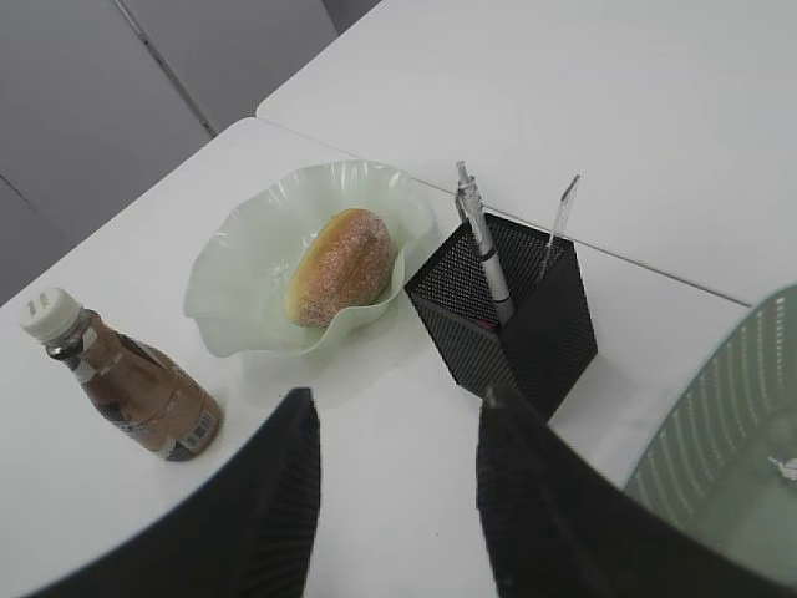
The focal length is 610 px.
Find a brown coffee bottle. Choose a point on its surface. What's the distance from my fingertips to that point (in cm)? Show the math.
Where the fingertips would meet: pixel (395, 402), depth ≈ 12.1 cm
Brown coffee bottle: pixel (133, 385), depth ≈ 41.5 cm
Forward = object depth − fingertip depth = 41.5 − 12.1 = 29.4 cm
Right of the fingertips ≈ -17.9 cm
Down from the fingertips ≈ 4.9 cm
Total distance = √(forward² + right² + down²) = √(29.4² + (-17.9)² + 4.9²) = 34.8 cm
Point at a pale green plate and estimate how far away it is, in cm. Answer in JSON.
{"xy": [242, 273], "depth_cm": 56.1}
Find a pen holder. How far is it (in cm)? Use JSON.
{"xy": [538, 354], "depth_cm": 34.8}
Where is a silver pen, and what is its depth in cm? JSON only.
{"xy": [468, 199], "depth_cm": 36.2}
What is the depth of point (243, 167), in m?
0.750
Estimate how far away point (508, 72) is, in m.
0.671
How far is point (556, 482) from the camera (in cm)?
8.2
